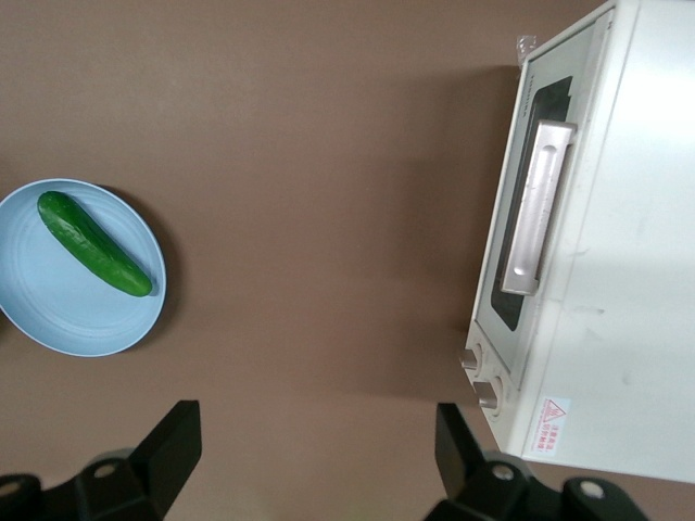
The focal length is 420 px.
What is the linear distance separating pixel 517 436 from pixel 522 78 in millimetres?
360

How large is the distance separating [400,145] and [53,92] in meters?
0.410

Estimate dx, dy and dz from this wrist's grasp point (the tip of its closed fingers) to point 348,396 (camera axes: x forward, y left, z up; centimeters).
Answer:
(41.5, -0.4, -13.2)

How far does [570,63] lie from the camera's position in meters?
0.335

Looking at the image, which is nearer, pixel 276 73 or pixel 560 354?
pixel 560 354

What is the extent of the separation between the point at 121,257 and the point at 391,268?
33.0 cm

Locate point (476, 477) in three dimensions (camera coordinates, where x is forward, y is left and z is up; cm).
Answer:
(9.5, -2.8, -5.0)

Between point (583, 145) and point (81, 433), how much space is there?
706 mm

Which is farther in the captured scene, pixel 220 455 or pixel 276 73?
pixel 220 455

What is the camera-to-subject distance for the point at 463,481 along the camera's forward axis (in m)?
0.104

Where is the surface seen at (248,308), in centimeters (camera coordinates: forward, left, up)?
(54.3, 13.5, -6.2)

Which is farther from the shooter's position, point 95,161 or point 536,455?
point 95,161

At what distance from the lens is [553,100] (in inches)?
14.16

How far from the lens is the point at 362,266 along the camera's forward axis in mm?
527

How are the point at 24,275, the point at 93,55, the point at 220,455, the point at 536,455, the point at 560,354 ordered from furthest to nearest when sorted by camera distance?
the point at 220,455 → the point at 24,275 → the point at 93,55 → the point at 536,455 → the point at 560,354

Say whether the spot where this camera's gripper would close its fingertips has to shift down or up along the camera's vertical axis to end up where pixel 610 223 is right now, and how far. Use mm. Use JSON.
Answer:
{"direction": "up", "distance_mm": 81}

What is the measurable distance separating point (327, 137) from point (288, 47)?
10.8 cm

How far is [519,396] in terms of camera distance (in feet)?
1.115

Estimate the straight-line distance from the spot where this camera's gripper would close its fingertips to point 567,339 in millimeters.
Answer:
242

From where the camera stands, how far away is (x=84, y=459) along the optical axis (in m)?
0.602

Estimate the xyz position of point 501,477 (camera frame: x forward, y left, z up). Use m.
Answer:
(0.094, -0.034, -0.049)

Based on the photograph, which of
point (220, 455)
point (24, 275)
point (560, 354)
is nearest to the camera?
point (560, 354)

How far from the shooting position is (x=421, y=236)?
51.7cm

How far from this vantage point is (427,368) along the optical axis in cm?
55.8

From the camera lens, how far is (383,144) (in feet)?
1.616

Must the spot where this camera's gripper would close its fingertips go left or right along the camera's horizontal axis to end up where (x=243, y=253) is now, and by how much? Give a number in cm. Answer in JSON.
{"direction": "left", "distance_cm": 12.7}

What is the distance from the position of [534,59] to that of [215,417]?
59.0 centimetres
